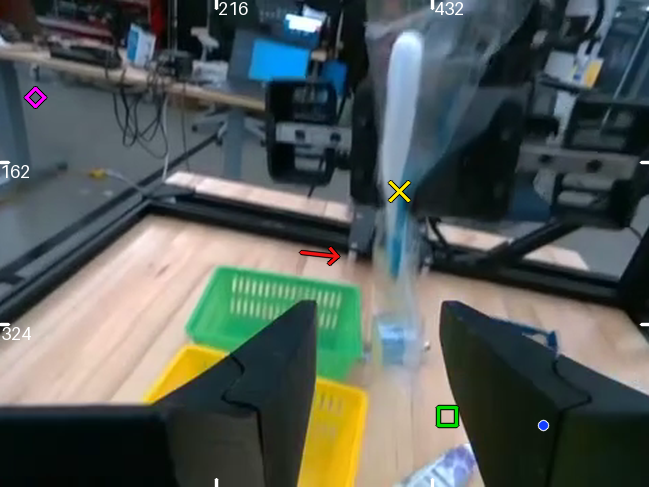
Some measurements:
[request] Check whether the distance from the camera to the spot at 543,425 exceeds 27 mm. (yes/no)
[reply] yes
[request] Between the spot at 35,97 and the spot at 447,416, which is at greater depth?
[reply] the spot at 35,97
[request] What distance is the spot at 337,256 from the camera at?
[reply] approximately 638 mm
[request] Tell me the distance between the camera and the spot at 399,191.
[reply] approximately 148 mm
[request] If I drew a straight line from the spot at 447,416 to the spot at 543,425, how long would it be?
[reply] approximately 377 mm
